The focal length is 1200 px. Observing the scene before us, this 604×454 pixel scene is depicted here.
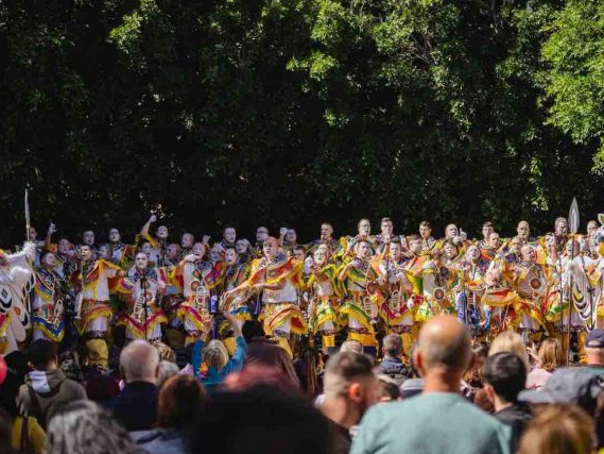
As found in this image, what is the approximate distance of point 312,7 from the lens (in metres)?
23.4

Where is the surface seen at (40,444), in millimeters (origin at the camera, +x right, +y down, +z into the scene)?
(-1391, 1160, 6445)

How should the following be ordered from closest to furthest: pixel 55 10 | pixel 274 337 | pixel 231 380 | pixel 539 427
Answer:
pixel 539 427 < pixel 231 380 < pixel 274 337 < pixel 55 10

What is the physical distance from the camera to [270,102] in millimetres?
23365

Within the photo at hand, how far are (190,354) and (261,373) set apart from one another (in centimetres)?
1357

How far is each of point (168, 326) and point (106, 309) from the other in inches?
73.1

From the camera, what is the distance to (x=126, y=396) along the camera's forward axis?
18.9 feet

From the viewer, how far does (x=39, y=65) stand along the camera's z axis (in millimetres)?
21131

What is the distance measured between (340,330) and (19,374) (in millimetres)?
11444

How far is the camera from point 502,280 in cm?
1955

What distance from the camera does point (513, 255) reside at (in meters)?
20.0

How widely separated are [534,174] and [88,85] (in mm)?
8725

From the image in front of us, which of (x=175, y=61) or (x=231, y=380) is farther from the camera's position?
(x=175, y=61)

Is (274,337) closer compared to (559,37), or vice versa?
(274,337)

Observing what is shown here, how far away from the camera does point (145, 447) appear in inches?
185

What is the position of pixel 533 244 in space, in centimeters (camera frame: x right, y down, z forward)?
(393, 29, 2036)

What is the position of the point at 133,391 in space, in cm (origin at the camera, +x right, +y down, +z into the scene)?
(-81, 79, 578)

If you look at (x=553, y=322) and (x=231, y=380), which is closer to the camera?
(x=231, y=380)

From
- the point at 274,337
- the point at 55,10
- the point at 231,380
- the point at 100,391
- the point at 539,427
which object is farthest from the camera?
the point at 55,10

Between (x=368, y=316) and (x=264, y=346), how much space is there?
1209cm

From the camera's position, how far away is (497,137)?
2356 cm

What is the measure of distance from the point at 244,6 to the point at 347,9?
2.18 m

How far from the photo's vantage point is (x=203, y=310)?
19763 millimetres
